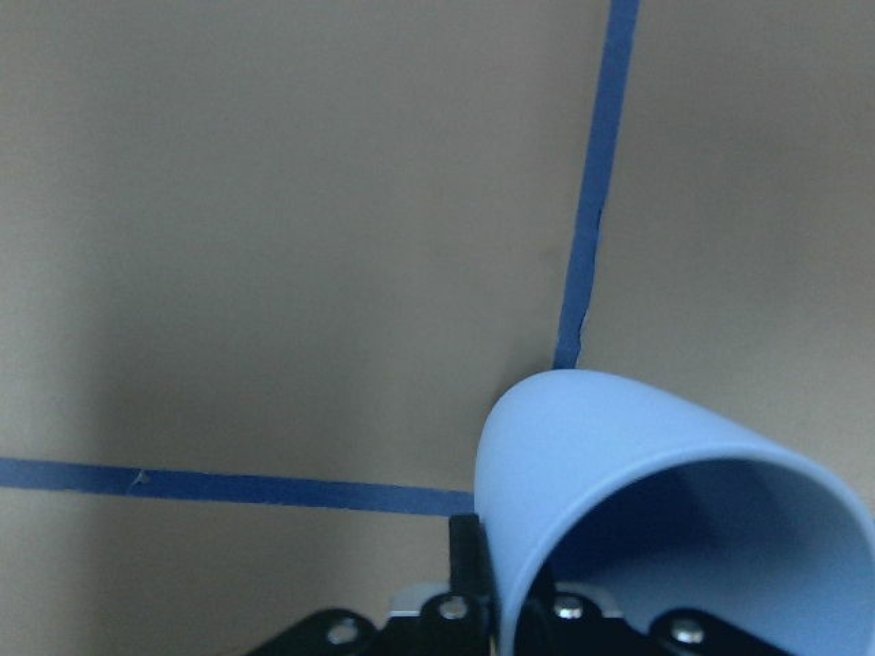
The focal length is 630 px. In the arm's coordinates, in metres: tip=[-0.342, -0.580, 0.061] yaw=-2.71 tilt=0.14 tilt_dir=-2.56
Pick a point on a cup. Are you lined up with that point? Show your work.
Cup: at (760, 540)
Going straight down, the gripper lands at: (451, 473)
Gap right in the picture ≈ 0.067 m
Gap up in the picture ≈ 0.003 m
Picture right, in the arm's axes = (cos(yaw), sin(yaw)) = (cos(-2.71), sin(-2.71)) = (-0.908, -0.418)
Picture up, in the arm's axes = (-sin(yaw), cos(yaw)) = (0.418, -0.908)
Move = gap right * picture right + gap up * picture up = 0.067 * (-0.908, -0.418) + 0.003 * (0.418, -0.908) = (-0.060, -0.031) m
Goal = tip + move = (-0.342, -0.580) + (-0.060, -0.031) = (-0.402, -0.611) m
Distance to move = sqrt((-0.060)^2 + (-0.031)^2) = 0.068 m
Lined up (within 0.02 m)? 0.068 >= 0.02, so no
